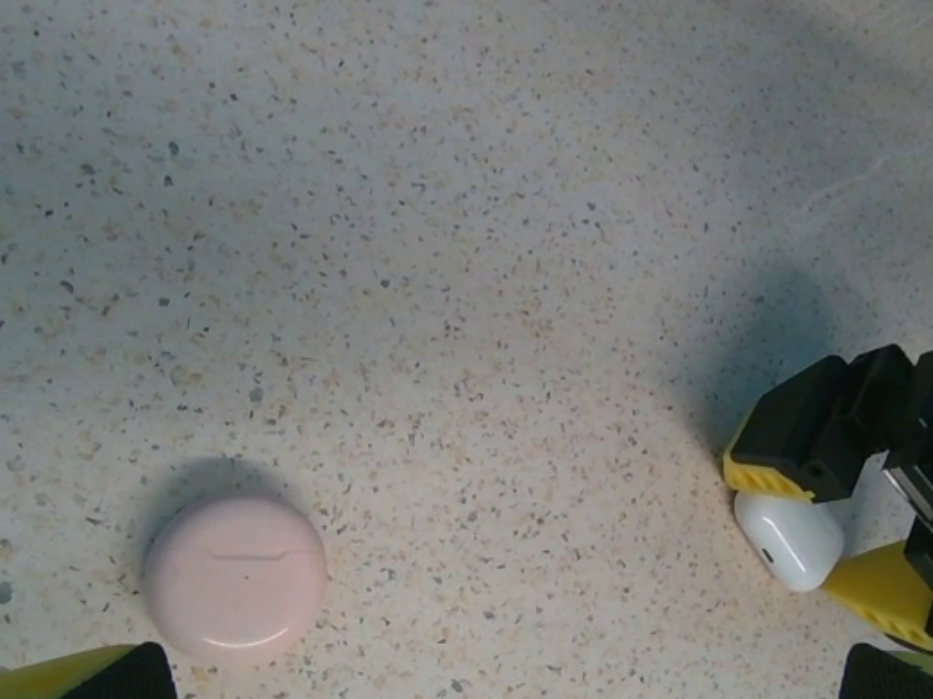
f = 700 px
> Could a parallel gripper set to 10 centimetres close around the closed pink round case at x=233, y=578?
yes
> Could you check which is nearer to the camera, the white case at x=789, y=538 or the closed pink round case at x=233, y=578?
the closed pink round case
